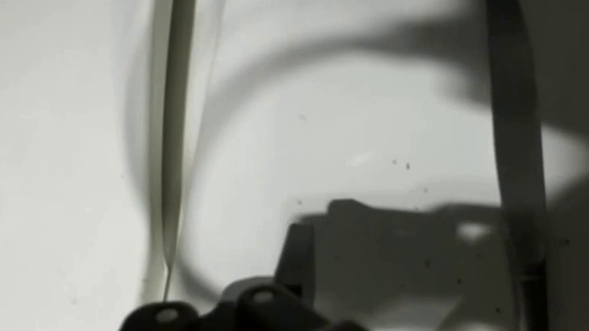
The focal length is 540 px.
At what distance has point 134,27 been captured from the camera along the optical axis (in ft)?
0.704

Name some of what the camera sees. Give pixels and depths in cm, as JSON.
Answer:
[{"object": "washing machine", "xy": [69, 127], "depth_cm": 22.1}, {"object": "silver knife", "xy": [516, 112], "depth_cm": 18.5}]

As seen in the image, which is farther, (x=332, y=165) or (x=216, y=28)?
(x=216, y=28)

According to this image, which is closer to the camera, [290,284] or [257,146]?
[290,284]

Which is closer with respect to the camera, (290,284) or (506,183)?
(290,284)

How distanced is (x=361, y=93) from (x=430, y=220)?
50 mm

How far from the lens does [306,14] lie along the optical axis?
0.630ft

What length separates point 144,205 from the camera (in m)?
0.197

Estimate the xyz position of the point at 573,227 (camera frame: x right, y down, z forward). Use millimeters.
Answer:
(98, 22, 180)

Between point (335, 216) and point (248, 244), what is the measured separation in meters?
0.030

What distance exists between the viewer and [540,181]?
18.2 cm

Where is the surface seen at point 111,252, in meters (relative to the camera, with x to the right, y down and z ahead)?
(-0.063, 0.030, 0.198)

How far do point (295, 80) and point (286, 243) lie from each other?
0.226 feet

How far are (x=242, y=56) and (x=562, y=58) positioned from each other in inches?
4.53

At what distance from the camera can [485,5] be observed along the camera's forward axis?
190mm

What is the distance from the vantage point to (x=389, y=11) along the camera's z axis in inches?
7.50

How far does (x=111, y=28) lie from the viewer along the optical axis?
22.1cm

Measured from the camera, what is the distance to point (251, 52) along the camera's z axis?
0.194 metres
